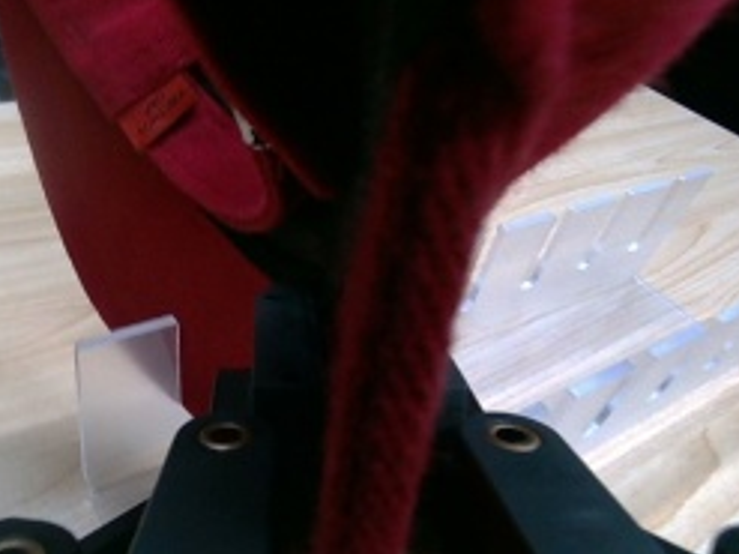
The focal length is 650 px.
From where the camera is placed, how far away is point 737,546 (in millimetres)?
65

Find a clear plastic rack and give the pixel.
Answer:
[632, 312]

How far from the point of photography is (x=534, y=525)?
6.3 cm

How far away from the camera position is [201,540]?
58 mm

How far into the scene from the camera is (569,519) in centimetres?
6.5

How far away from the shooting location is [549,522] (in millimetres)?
64
